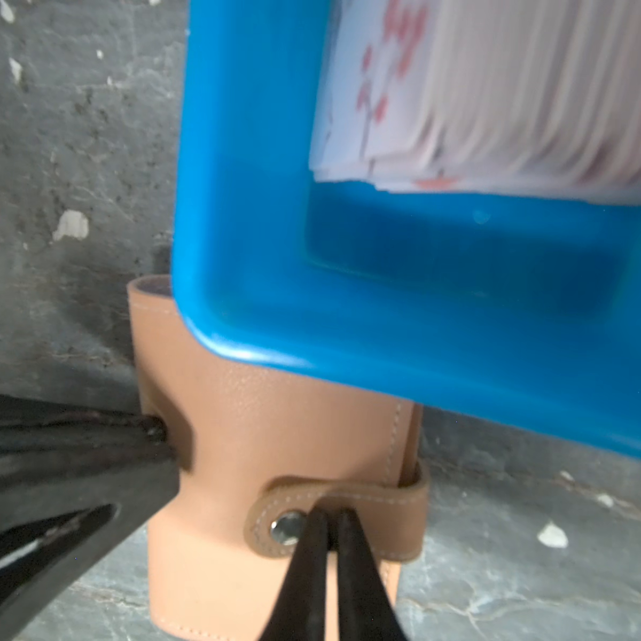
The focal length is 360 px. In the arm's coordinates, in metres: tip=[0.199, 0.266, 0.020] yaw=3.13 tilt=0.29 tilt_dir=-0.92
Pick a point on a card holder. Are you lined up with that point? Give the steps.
Card holder: at (282, 442)
Where the gripper would land: (347, 492)
Error right in the image ≈ -0.013 m
Error up in the image ≈ 0.024 m
Image right, in the arm's axes = (cos(yaw), sin(yaw)) = (cos(3.13), sin(3.13)) = (-1.000, 0.012)
Image up, in the arm's axes = (-sin(yaw), cos(yaw)) = (-0.012, -1.000)
Move = error right · image right + error up · image up = -0.013 · (-1.000, 0.012) + 0.024 · (-0.012, -1.000) = (0.013, -0.024) m
New position = tip + move = (0.199, 0.266) + (0.013, -0.024) = (0.212, 0.242) m
Distance to move = √(0.013² + (-0.024)²) = 0.027 m
Lined up (within 0.02 m)? 0.027 ≥ 0.02, so no
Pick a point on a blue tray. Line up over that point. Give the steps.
Blue tray: at (482, 290)
Where the gripper would land: (347, 492)
Error right in the image ≈ 0.032 m
Error up in the image ≈ 0.058 m
Image right, in the arm's axes = (cos(yaw), sin(yaw)) = (cos(3.13), sin(3.13)) = (-1.000, 0.012)
Image up, in the arm's axes = (-sin(yaw), cos(yaw)) = (-0.012, -1.000)
Move = error right · image right + error up · image up = 0.032 · (-1.000, 0.012) + 0.058 · (-0.012, -1.000) = (-0.033, -0.058) m
New position = tip + move = (0.199, 0.266) + (-0.033, -0.058) = (0.166, 0.208) m
Distance to move = √((-0.033)² + (-0.058)²) = 0.067 m
Already lined up (within 0.02 m)? 0.067 ≥ 0.02, so no
